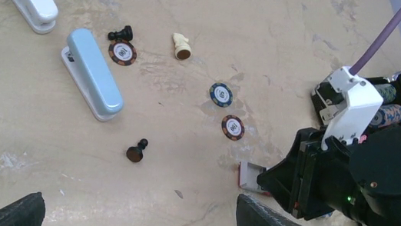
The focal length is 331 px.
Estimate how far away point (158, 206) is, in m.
0.410
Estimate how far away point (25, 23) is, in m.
0.407
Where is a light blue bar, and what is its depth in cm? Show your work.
Pixel: (93, 73)
Opposite edges: (70, 33), (111, 118)
Apparent span = sqrt((111 - 70)^2 + (118 - 33)^2) = 94 px
True span: about 10.5 cm
Distance from the camera = focal length * true span / apparent span = 331 * 10.5 / 94 = 37.0 cm
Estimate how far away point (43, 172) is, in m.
0.366
